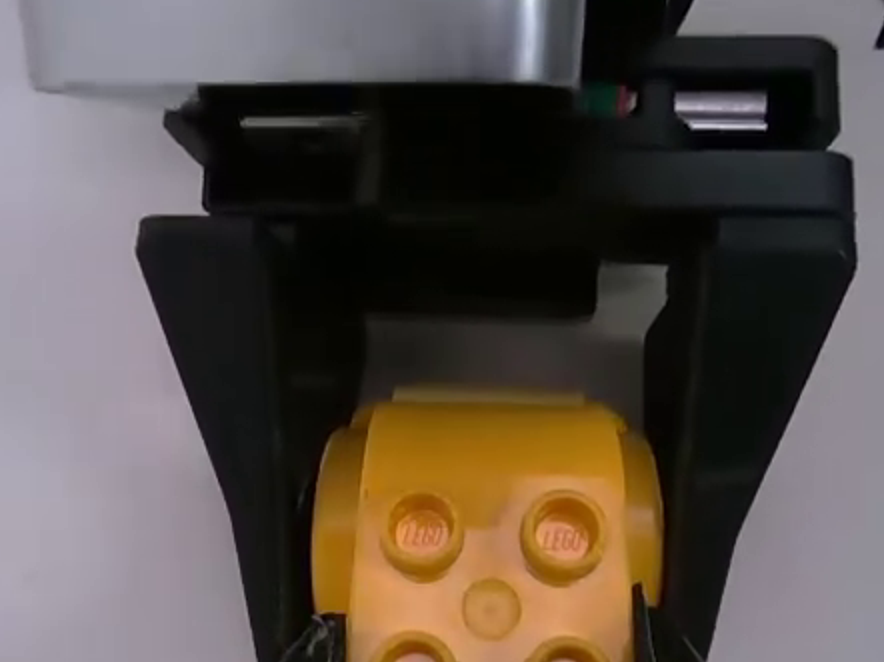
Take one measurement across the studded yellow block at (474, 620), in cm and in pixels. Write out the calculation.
True span ≈ 3.3 cm
Edges: (345, 620), (633, 620)
Span in the image = 633 - 345 = 288 px
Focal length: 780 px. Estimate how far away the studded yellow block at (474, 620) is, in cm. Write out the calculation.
Distance = focal length * true span / span in the image = 780 * 3.3 / 288 = 8.9 cm
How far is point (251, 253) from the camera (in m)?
0.11
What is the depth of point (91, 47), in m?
0.06
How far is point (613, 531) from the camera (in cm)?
9.5
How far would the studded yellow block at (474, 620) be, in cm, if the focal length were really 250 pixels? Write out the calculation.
Distance = focal length * true span / span in the image = 250 * 3.3 / 288 = 2.9 cm
